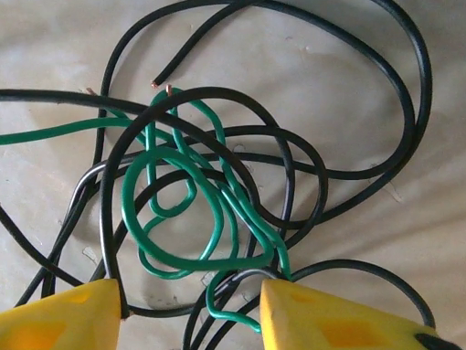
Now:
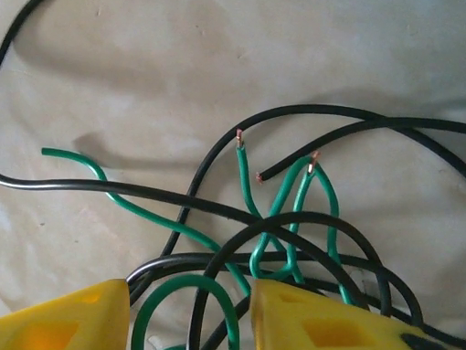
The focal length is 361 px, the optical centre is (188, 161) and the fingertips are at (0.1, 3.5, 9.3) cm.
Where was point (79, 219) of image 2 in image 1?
[5, 160]
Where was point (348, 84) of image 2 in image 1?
out of view
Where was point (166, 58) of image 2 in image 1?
[43, 0]
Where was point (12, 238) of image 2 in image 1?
out of view
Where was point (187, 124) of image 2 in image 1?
[72, 53]
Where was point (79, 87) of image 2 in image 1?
out of view
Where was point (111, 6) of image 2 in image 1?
out of view
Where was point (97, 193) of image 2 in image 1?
[13, 133]
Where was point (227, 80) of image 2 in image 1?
[95, 6]
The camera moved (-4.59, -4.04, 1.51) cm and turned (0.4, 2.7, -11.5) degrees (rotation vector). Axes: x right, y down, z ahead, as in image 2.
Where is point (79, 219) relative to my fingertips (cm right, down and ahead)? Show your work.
Match in image 1: (5, 160)
Lens distortion: small
Without the rotation = (5, 160) rotated by (-0.4, -2.7, 11.5) degrees = (-13, 123)
Shift in y = 123 - 219 = -96 px
Pixels from centre = 123 - 161 = -38 px
Depth = (focal length * move down - pixels from centre * move ahead) / shift = (361 * (-4.04) - (-38) * 1.51) / (-96) = (-1458.44 - (-57.38)) / (-96) = -1401.06 / (-96) = 14.6 cm
Right of the camera = (x - centre x) * depth / focal length = (79 - 188) * 14.6 / 361 = -4.4 cm
Down from the camera = (y - centre y) * depth / focal length = (219 - 161) * 14.6 / 361 = 2.3 cm
From the fingertips = (right, down, depth) - fingertips = (-4.4, 2.3, 14.6) - (0.1, 3.5, 9.3) = (-4.5, -1.2, 5.3) cm
Between the fingers? no
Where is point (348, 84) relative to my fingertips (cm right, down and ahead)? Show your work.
Match in image 1: out of view, so can't triangulate
Depth by eye ≈ 12.3 cm
Right of the camera = (x - centre x) * depth / focal length = (348 - 188) * 12.3 / 361 = 5.5 cm
Down from the camera = (y - centre y) * depth / focal length = (84 - 161) * 12.3 / 361 = -2.6 cm
From the fingertips = (right, down, depth) - fingertips = (5.5, -2.6, 12.3) - (0.1, 3.5, 9.3) = (5.4, -6.1, 3.0) cm
Between the fingers? no
